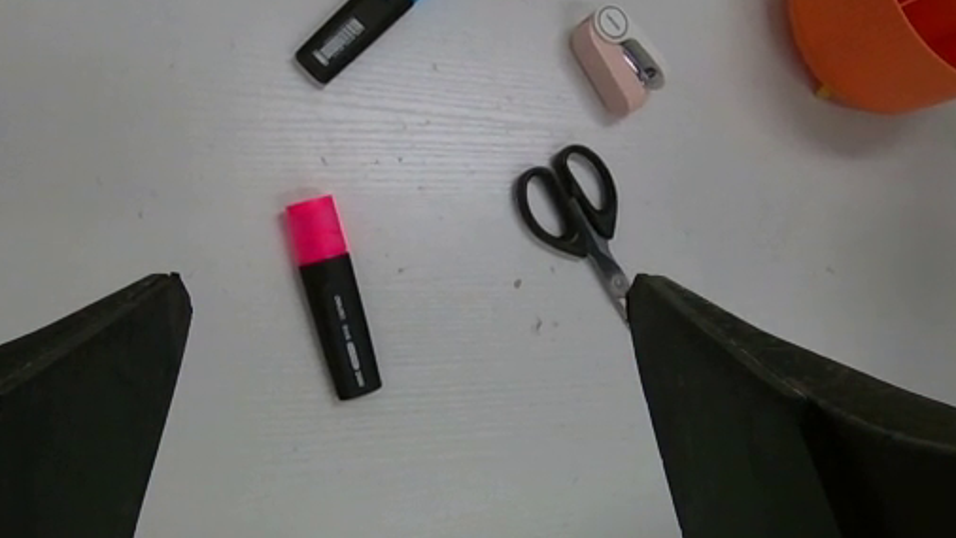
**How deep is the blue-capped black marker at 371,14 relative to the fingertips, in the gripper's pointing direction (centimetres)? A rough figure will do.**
about 26 centimetres

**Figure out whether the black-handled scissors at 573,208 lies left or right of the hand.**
right

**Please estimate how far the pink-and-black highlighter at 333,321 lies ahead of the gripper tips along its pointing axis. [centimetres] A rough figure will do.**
about 11 centimetres

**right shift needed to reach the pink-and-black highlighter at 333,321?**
no

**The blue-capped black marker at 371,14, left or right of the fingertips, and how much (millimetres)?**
29 millimetres left

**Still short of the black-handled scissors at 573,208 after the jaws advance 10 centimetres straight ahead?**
yes

